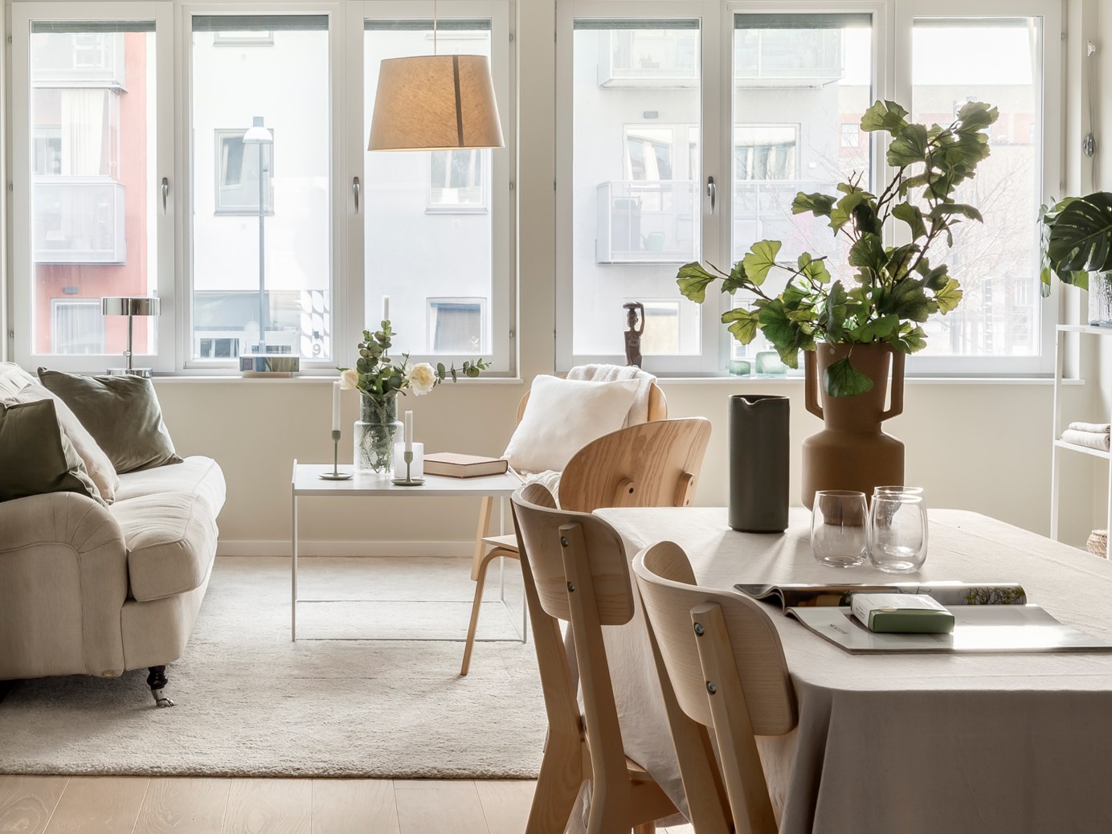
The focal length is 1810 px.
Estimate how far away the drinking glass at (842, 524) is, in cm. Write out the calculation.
Edges: (839, 490), (839, 567)
Real size ~ 11.1 cm
Size in pixels = 567 - 490 = 77 px
Distance from the camera = focal length * real size / size in pixels = 1810 * 11.1 / 77 = 260.9 cm
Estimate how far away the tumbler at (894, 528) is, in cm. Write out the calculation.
Edges: (898, 486), (898, 571)
Real size ~ 11.7 cm
Size in pixels = 571 - 486 = 85 px
Distance from the camera = focal length * real size / size in pixels = 1810 * 11.7 / 85 = 249.1 cm
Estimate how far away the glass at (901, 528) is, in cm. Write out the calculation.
Edges: (896, 486), (896, 571)
Real size ~ 11.7 cm
Size in pixels = 571 - 486 = 85 px
Distance from the camera = focal length * real size / size in pixels = 1810 * 11.7 / 85 = 249.1 cm
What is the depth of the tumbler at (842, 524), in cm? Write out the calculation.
Edges: (840, 490), (840, 567)
Real size ~ 11.1 cm
Size in pixels = 567 - 490 = 77 px
Distance from the camera = focal length * real size / size in pixels = 1810 * 11.1 / 77 = 260.9 cm
